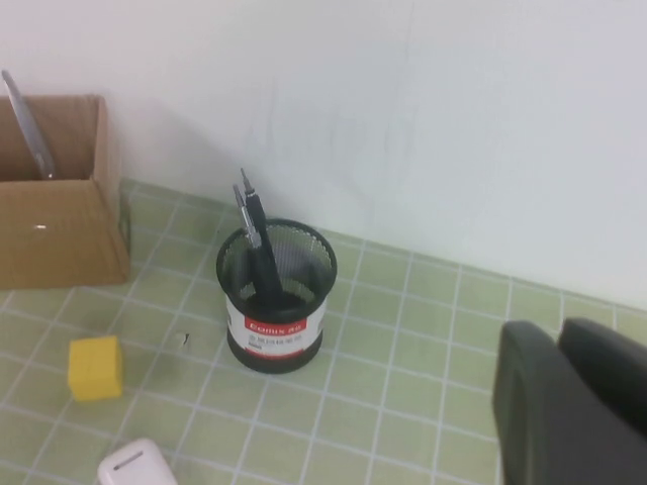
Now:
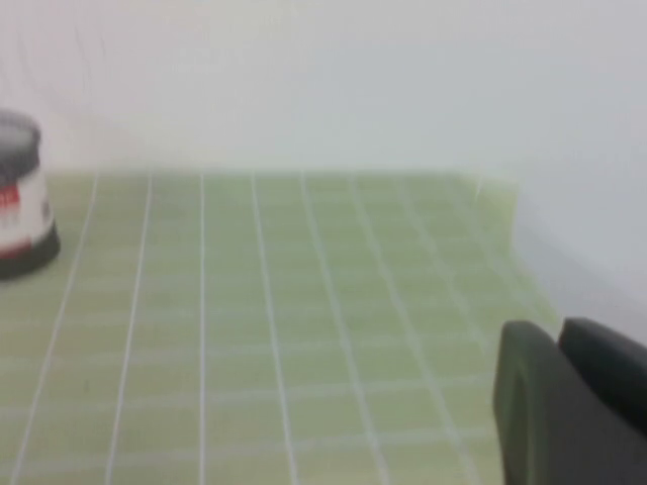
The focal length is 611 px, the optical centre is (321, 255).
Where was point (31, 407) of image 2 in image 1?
out of view
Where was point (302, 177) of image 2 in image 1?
[561, 294]
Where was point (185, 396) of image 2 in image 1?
out of view
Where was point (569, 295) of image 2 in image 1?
out of view
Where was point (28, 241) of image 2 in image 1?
[302, 349]
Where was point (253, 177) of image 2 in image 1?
[509, 280]
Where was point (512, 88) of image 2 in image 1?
out of view
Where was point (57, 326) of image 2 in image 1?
[312, 442]
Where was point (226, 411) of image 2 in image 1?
out of view
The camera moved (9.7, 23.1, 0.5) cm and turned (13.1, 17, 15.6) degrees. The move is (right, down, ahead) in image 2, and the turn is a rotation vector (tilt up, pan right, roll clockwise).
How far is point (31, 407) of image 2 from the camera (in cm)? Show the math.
Same point in image 1: out of view, so can't triangulate
Depth: about 37.6 cm
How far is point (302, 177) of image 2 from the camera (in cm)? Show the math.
Same point in image 1: (561, 294)
Lens distortion: small
Corrected for the turn = (561, 294) rotated by (-13.1, -17, -15.6) degrees = (394, 390)
Shift in y = 390 - 177 = 213 px
Pixels from centre = 390 - 255 = 135 px
Depth = (focal length * move down - pixels from centre * move ahead) / shift = (611 * 23.1 - 135 * 0.5) / 213 = (14114.1 - 67.5) / 213 = 14046.6 / 213 = 65.9 cm
